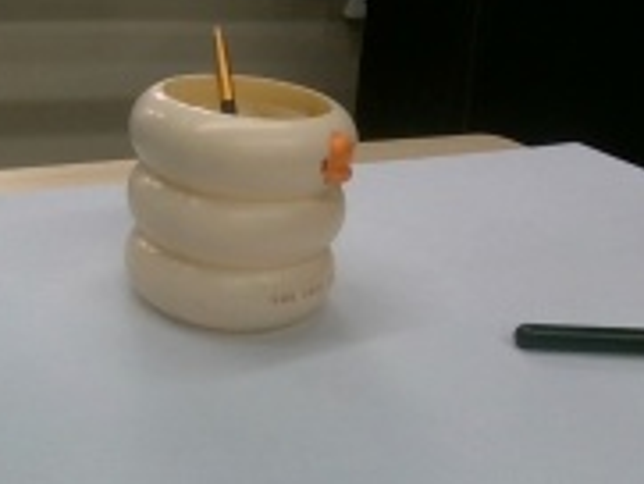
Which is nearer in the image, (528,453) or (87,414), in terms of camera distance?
(87,414)

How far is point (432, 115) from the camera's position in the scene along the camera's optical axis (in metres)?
1.680

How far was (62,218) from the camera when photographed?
438 millimetres

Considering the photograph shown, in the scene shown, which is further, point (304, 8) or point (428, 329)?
point (304, 8)

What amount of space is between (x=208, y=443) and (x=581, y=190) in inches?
17.47

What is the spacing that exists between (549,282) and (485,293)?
0.049m

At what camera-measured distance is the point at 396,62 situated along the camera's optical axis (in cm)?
158.4

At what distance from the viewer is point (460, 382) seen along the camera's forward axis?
1.124 ft

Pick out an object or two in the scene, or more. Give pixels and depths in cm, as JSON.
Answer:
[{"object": "cream ringed holder", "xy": [236, 204], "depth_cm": 32.4}, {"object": "black brush", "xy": [617, 339], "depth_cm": 38.4}]

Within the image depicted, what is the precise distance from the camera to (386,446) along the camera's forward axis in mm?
293

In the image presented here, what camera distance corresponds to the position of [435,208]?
0.545 meters

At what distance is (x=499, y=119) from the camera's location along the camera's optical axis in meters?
1.600

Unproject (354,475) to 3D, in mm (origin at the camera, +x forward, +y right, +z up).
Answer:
(274, 11, -84)

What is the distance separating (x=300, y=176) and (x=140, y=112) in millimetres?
75

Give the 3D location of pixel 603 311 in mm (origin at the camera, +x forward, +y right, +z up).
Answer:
(433, 152, -39)

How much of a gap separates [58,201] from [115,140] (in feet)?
4.165

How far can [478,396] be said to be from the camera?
335 millimetres

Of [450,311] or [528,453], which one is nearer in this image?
[528,453]
